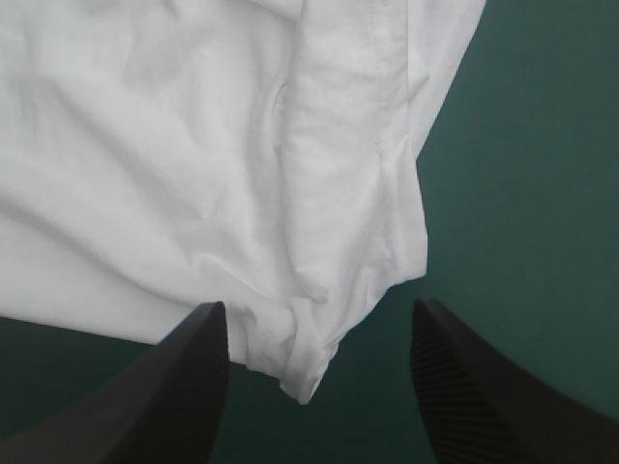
Question: Could you check which is nearer to the camera, point (542, 330) or point (508, 422)?
Answer: point (508, 422)

Question: Could you check which is nearer to the camera, point (523, 158) or point (101, 396)?
Answer: point (101, 396)

Question: how far is it point (542, 330) to point (523, 158)
I need it in mm. Number only.
Answer: 95

Question: i need the depth for point (469, 199)
I need it in mm. Number only.
Answer: 269

